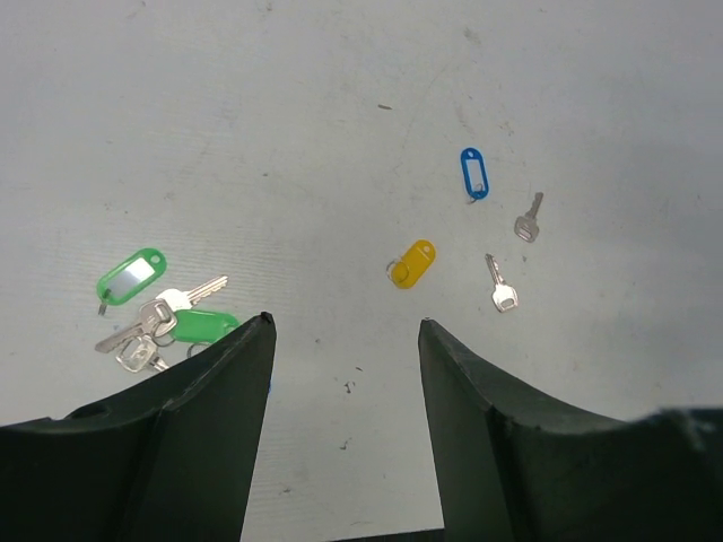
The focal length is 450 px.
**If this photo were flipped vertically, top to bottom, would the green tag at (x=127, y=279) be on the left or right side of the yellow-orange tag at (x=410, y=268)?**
Left.

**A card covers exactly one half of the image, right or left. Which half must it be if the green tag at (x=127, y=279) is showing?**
Right.

